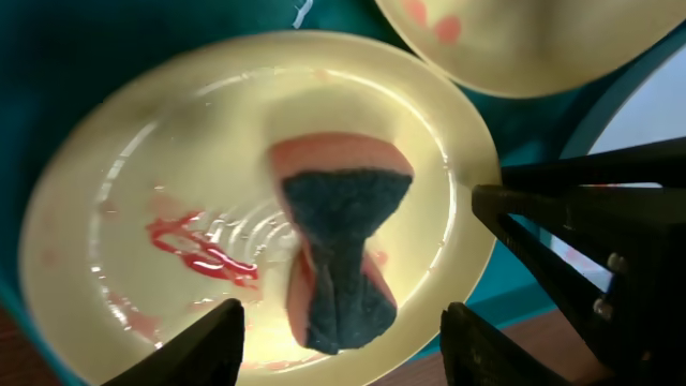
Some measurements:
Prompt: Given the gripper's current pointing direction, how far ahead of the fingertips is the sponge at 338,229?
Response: About 3.5 cm along the axis.

